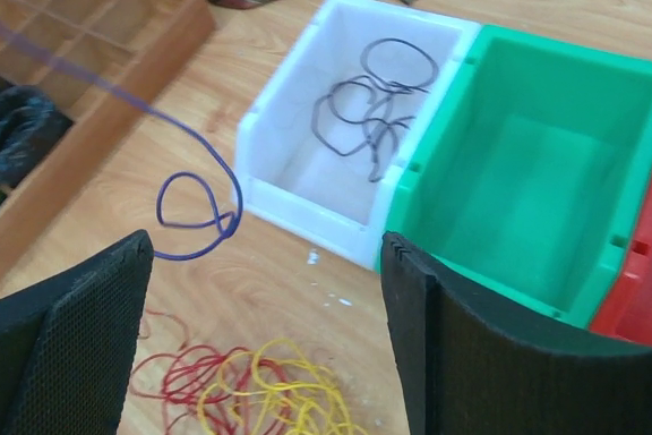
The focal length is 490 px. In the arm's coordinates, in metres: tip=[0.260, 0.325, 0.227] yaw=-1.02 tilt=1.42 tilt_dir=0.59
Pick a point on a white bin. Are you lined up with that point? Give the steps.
White bin: at (282, 172)
Where the gripper would land if lowered straight down: (352, 372)
Error right in the picture ≈ -0.046 m
Error up in the picture ≈ 0.155 m
Picture right, in the arm's axes = (cos(yaw), sin(yaw)) = (cos(-1.02), sin(-1.02)) = (0.523, -0.852)
Picture up, in the arm's axes = (-sin(yaw), cos(yaw)) = (0.852, 0.523)
Move = error right × picture right + error up × picture up = -0.046 × (0.523, -0.852) + 0.155 × (0.852, 0.523) = (0.108, 0.120) m
Target = tip + move = (0.260, 0.325) + (0.108, 0.120) = (0.368, 0.445) m
Distance to move = √(0.108² + 0.120²) = 0.161 m
Lined up (within 0.02 m)? 0.161 ≥ 0.02, so no
